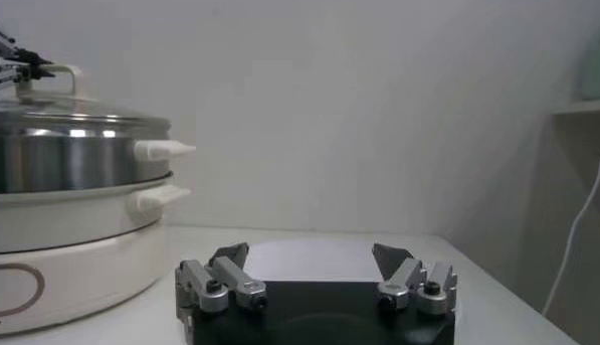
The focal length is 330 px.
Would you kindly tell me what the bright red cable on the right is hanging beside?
The cable is white, not red; it hangs by the wall.
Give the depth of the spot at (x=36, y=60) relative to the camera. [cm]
40.0
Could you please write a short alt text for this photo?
A robot gripper faces a pale wall over a white surface, with a stacked cooking appliance to the left.
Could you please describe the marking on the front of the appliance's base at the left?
It has a dark, rounded outline that is partly cut off by the edge of the photo.
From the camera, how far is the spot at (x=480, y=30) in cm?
67.4
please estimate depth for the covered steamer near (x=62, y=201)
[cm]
32.7
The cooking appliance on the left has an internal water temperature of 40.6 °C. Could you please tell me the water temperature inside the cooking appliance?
It is 40.6 °C.
